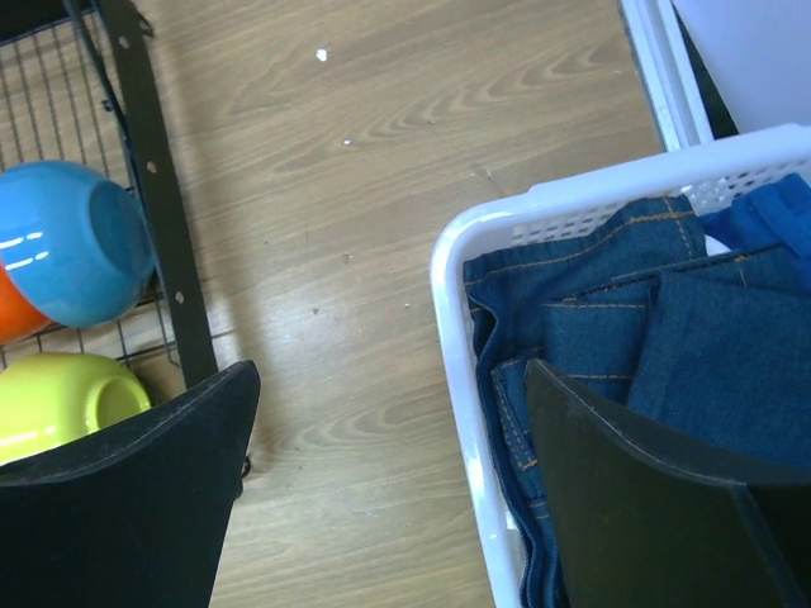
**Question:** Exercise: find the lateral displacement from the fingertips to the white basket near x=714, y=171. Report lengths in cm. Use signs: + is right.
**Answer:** +16.8

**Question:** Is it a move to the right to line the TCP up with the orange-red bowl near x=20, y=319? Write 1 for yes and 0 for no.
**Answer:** 0

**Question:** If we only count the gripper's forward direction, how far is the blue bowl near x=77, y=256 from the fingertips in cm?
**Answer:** 13.8

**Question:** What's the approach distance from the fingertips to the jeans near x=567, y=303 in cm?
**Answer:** 9.1

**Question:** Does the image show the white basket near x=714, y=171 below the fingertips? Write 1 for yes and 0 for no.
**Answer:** 0

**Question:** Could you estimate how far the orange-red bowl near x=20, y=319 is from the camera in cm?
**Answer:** 33.7

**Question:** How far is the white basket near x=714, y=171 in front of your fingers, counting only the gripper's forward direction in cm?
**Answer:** 13.9

